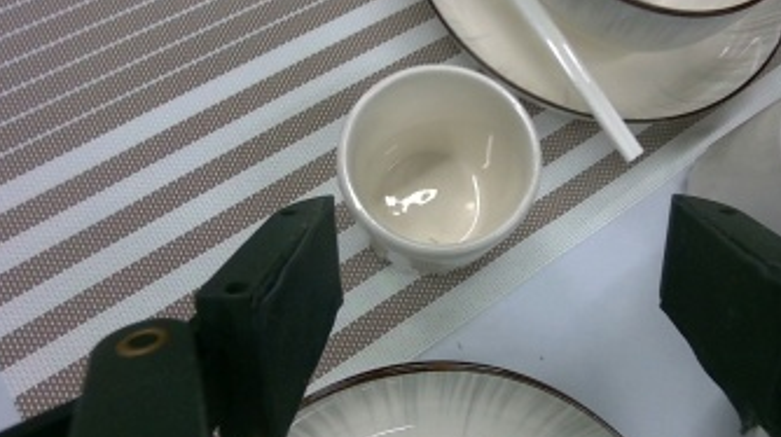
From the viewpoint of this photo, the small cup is 226mm away.
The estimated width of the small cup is 63mm.
